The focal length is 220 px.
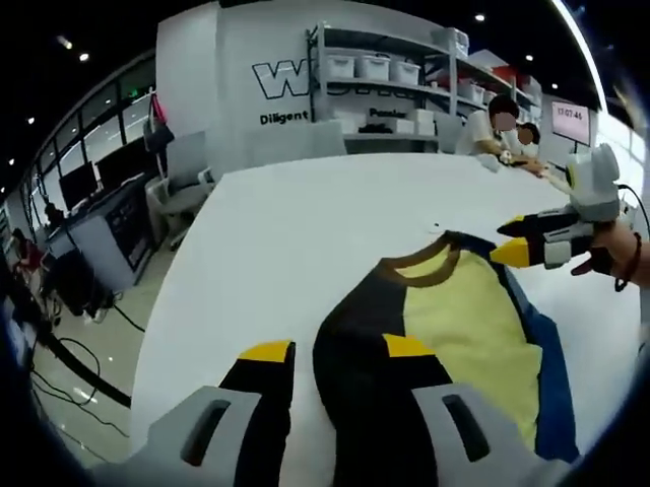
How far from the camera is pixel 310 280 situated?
0.267m

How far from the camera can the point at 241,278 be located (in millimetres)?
273

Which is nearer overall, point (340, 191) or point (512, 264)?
point (512, 264)

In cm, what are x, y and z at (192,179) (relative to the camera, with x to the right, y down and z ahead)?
(-123.7, -57.8, 159.3)

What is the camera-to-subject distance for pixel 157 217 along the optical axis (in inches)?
62.46

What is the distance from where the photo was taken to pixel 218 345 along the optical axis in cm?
18.8

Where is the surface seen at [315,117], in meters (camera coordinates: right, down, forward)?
(-0.161, -1.397, 2.092)

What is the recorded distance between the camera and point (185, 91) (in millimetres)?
1348

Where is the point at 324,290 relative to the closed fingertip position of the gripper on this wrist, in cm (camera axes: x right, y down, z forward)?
(-0.4, 0.6, 12.8)

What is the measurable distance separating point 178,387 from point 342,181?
1.836 feet

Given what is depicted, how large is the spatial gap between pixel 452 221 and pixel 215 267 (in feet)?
1.399

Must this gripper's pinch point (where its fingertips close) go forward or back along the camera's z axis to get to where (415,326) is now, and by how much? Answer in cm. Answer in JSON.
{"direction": "forward", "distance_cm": 6.4}

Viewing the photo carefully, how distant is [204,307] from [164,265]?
5.785 ft

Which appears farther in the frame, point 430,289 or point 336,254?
point 336,254

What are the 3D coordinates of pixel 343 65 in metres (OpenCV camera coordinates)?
(0.125, -1.597, 1.442)

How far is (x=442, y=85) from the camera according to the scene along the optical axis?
185.0cm

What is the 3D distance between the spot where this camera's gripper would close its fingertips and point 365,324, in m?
0.079

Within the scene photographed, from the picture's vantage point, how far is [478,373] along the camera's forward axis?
13.3cm

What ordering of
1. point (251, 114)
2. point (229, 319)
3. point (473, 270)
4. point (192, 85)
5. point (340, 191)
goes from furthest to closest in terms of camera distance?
1. point (251, 114)
2. point (192, 85)
3. point (340, 191)
4. point (473, 270)
5. point (229, 319)

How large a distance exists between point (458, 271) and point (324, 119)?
1.861 meters

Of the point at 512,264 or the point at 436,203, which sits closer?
the point at 512,264

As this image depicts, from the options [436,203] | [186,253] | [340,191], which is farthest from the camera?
[340,191]

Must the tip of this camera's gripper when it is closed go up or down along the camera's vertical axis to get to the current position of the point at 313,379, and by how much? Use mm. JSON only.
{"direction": "down", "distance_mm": 71}

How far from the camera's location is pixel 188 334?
0.640 feet

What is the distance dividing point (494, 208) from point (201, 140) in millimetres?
2036

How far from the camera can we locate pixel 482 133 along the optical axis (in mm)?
1054

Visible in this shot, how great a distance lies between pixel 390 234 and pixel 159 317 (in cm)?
37.1
